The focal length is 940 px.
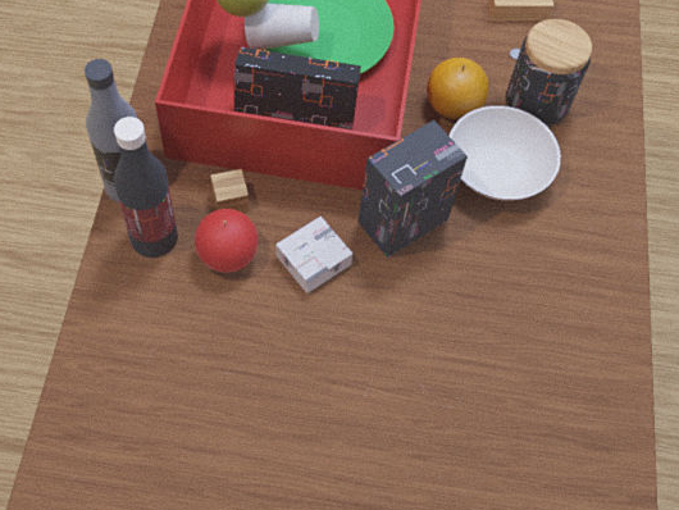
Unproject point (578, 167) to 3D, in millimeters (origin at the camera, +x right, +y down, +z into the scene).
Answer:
(318, -117, 1266)

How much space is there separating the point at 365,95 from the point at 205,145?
246 millimetres

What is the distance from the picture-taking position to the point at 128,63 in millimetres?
2373

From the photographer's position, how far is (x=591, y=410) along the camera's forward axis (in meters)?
1.104

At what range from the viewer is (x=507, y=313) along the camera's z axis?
1157 millimetres

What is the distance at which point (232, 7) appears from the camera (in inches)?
47.42

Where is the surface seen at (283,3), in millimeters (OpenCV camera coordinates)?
(-81, -367, 1363)

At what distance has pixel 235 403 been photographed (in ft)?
3.552

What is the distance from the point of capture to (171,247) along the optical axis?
3.827 ft

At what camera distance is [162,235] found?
1.126 m

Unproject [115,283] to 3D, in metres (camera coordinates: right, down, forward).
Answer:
(-0.274, 0.035, 1.145)

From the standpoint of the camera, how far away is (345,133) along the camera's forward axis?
3.702 ft

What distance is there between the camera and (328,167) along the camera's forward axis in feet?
3.924
